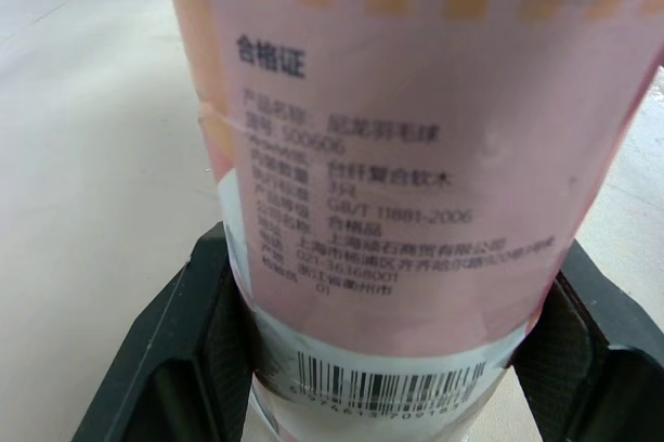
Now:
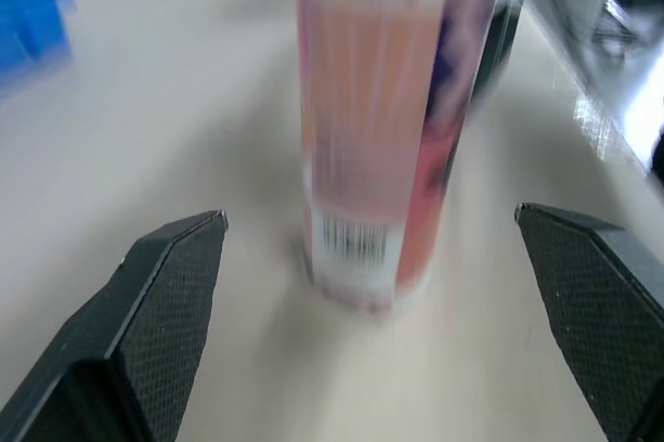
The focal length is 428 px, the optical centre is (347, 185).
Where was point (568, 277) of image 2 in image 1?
on the gripper
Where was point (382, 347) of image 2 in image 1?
out of view
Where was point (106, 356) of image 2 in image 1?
on the gripper
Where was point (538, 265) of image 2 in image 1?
on the gripper
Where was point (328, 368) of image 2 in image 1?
out of view
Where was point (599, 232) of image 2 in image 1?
on the gripper
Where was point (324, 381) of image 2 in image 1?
out of view
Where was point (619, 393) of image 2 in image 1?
on the gripper
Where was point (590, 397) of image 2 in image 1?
on the gripper
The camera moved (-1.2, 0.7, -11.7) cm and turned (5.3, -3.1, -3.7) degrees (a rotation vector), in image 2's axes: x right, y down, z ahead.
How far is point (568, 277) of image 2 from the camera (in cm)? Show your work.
Same point in image 1: it moves with the camera, so can't triangulate
Depth ≈ 8.1 cm
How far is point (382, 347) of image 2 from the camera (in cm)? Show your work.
Same point in image 1: out of view, so can't triangulate
Depth ≈ 18.6 cm
